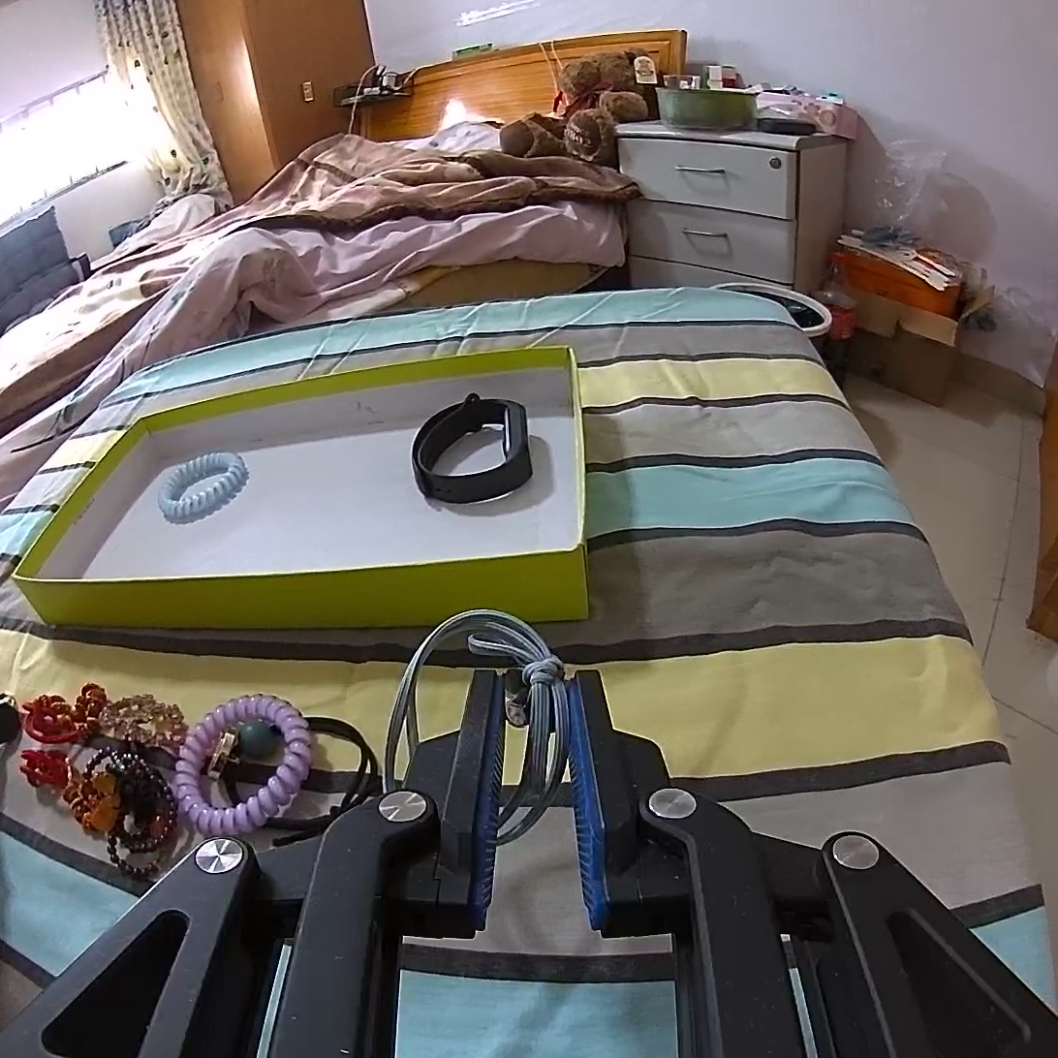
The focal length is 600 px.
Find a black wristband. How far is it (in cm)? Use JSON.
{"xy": [455, 421], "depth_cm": 28.6}
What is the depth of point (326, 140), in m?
1.797
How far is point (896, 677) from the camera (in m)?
0.167
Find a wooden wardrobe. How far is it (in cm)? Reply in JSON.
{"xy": [278, 84], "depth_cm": 166.6}
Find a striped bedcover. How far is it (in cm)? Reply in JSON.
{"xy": [773, 627], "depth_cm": 19.0}
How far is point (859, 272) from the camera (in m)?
1.071
